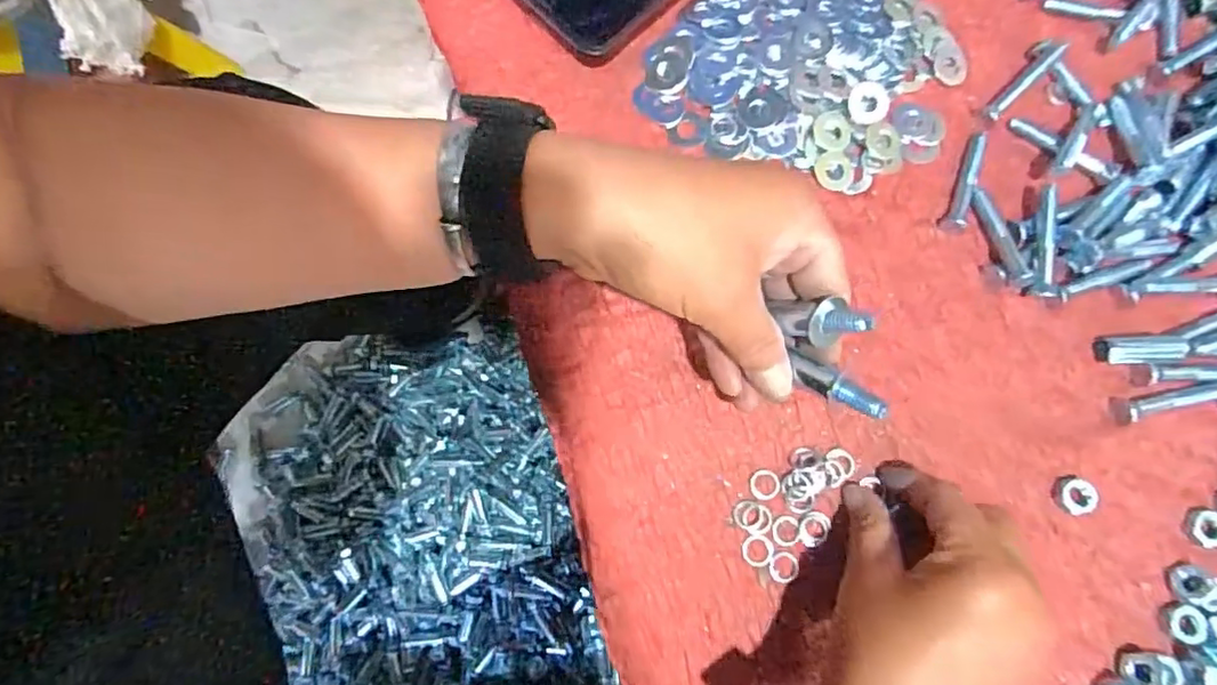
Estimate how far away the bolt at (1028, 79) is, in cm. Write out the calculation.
Opposite edges: (1059, 41), (987, 119)
Physical size ≈ 5.7 cm
Apparent size = sqrt((1059 - 987)^2 + (119 - 41)^2) = 106 px
Focal length ≈ 650 px
Depth = focal length * physical size / apparent size = 650 * 5.7 / 106 = 35.0 cm
